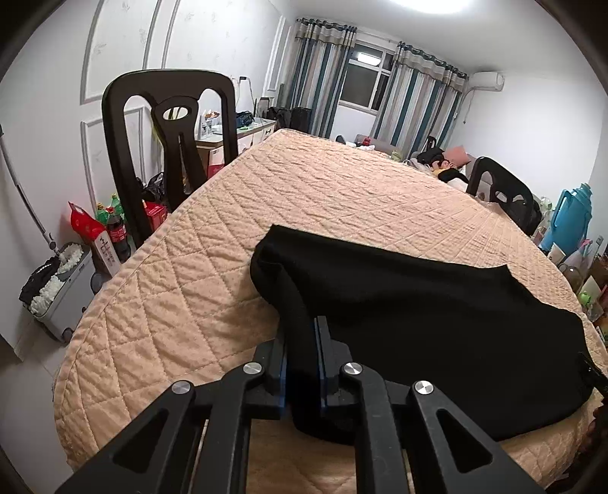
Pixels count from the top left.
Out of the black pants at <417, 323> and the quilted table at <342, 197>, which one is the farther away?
The quilted table
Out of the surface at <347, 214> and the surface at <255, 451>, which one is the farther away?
The surface at <347, 214>
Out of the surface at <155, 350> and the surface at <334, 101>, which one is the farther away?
The surface at <334, 101>
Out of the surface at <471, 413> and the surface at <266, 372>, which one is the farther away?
The surface at <471, 413>
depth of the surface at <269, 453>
8.2 cm
